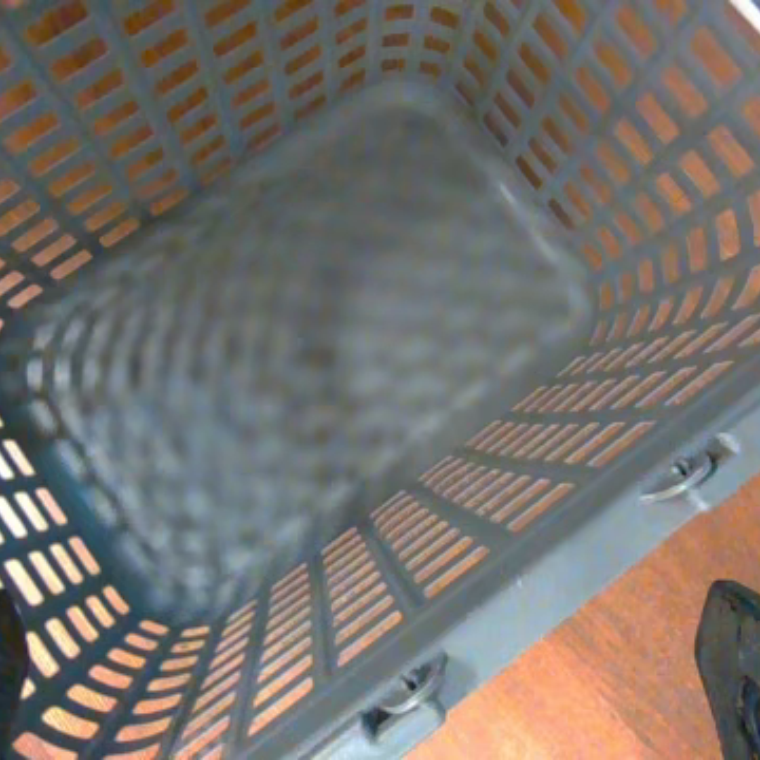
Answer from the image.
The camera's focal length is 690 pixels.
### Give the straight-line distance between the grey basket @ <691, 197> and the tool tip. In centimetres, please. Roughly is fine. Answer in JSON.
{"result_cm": 32}

